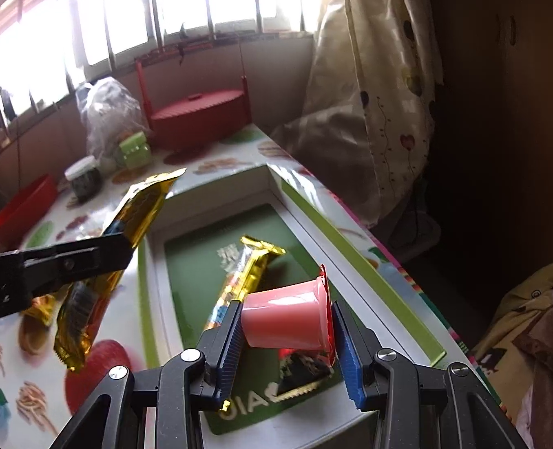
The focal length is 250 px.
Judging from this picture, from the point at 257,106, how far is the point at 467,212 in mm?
750

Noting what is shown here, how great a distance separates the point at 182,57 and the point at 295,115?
0.385 meters

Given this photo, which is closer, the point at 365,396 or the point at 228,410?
the point at 365,396

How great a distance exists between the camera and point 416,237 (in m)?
0.640

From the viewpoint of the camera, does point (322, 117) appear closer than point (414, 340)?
No

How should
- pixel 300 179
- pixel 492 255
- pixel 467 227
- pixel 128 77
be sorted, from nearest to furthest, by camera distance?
pixel 300 179
pixel 128 77
pixel 492 255
pixel 467 227

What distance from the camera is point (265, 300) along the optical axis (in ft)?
0.355

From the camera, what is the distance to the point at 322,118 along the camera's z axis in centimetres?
59.9

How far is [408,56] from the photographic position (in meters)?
0.428

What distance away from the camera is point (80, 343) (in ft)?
0.271

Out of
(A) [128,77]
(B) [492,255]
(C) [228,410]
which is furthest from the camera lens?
(B) [492,255]

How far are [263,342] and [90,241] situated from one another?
0.094 m

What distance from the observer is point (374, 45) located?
1.523 ft

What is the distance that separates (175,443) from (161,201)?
0.130m

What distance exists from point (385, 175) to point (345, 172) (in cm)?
10.0

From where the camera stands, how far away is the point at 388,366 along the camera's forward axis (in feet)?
0.212

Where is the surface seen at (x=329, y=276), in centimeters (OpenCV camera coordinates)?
(4.1, 4.0, 18.7)

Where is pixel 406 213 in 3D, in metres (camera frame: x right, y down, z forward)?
(0.356, -0.034, 0.626)

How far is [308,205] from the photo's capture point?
20.8 cm

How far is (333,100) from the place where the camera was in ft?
2.154

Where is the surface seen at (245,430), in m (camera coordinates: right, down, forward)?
(-0.019, 0.118, 0.108)

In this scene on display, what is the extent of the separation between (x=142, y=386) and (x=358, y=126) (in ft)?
2.062

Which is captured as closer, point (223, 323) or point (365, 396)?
point (365, 396)
